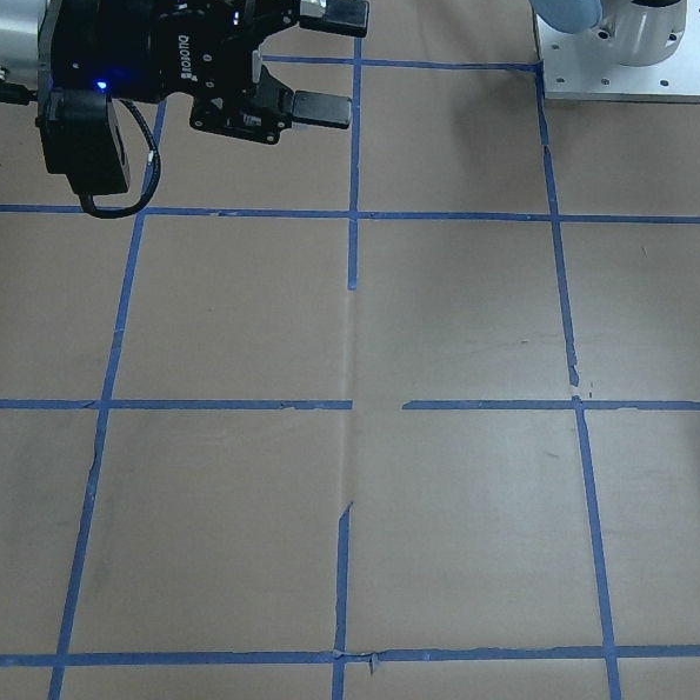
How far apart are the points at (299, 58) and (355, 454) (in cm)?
54.9
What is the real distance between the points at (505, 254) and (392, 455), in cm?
27.2
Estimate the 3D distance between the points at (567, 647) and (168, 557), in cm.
37.8
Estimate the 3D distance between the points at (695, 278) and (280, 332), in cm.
47.9
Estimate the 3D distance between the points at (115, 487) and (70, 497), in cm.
4.4
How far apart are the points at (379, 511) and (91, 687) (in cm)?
29.1
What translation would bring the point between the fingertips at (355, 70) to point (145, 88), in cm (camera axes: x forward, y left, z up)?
-3.2, 12.0, -1.9
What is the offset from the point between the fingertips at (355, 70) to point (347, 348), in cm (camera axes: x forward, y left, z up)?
37.4, 3.6, -20.3
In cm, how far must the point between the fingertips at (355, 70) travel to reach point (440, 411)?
43.7
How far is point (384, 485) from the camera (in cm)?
81.0
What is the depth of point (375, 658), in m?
0.731
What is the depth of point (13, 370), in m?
0.858
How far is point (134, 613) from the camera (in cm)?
74.2
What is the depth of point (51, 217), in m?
0.946
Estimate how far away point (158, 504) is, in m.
0.795
